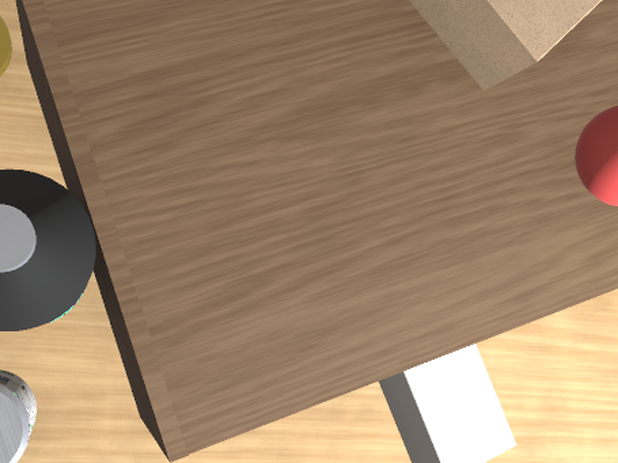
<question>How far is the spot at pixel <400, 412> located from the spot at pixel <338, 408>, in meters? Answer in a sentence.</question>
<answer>The direct distance between the spot at pixel <400, 412> and the spot at pixel <338, 408> works out to 0.053m.</answer>
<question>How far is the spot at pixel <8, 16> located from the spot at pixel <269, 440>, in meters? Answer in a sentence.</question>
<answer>The direct distance between the spot at pixel <8, 16> and the spot at pixel <269, 440> works out to 0.411m.</answer>
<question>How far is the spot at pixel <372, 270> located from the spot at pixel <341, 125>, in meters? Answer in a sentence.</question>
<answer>The direct distance between the spot at pixel <372, 270> and the spot at pixel <341, 125> works out to 0.092m.</answer>
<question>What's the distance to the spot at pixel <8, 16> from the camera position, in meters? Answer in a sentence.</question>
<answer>The distance from the camera to the spot at pixel <8, 16> is 0.702m.</answer>
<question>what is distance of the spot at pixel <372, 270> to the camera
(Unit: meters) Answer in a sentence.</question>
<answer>In this image, the depth of the spot at pixel <372, 270> is roughly 0.528m.</answer>
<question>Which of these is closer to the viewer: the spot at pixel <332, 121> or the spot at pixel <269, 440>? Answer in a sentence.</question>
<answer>Of the spot at pixel <332, 121> and the spot at pixel <269, 440>, the shallower in depth is the spot at pixel <332, 121>.</answer>
